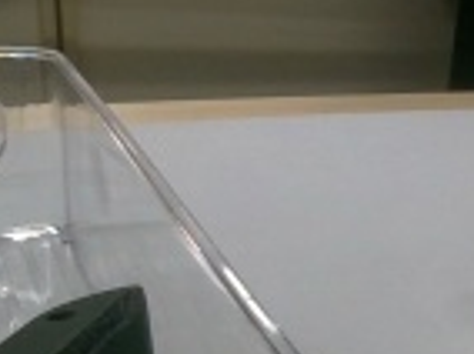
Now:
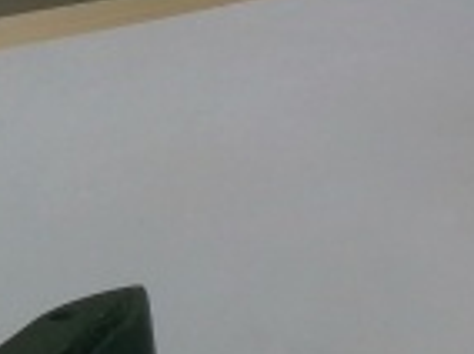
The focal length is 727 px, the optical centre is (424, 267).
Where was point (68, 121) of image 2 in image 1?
[465, 159]
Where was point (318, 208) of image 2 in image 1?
out of view
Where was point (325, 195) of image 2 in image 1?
out of view
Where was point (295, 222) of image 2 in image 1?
out of view
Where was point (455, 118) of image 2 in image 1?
out of view
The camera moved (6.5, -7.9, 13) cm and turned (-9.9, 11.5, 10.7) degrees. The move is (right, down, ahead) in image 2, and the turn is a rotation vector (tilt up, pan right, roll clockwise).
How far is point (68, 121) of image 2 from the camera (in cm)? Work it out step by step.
In image 1: (465, 159)
Lens distortion: small
Corrected for the turn = (465, 159) rotated by (9.9, -11.5, -10.7) degrees = (283, 32)
Disparity in x = 283 - 68 = 215 px
Pixels from centre = 283 - 424 = -141 px
Depth = (focal length * move right - pixels from centre * move ahead) / disparity = (727 * 6.5 - (-141) * 13) / 215 = (4725.5 - (-1833)) / 215 = 6558.5 / 215 = 30.5 cm
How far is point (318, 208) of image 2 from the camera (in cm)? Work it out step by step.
In image 1: out of view, so can't triangulate
Depth by eye ~ 27.1 cm
